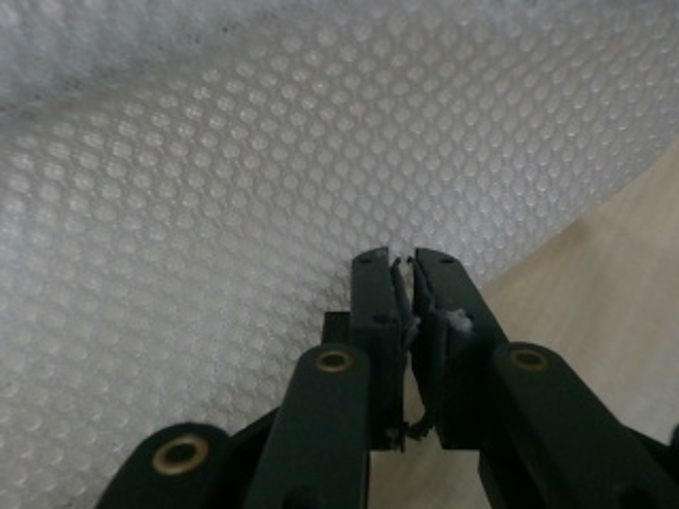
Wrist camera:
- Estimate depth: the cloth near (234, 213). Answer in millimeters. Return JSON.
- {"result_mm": 85}
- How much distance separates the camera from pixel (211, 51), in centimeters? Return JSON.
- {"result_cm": 8.1}
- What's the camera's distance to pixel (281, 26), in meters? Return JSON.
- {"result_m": 0.082}
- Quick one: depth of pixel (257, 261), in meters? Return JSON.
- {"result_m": 0.088}
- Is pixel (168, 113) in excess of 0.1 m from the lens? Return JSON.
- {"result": false}
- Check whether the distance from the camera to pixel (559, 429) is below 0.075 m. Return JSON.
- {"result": true}
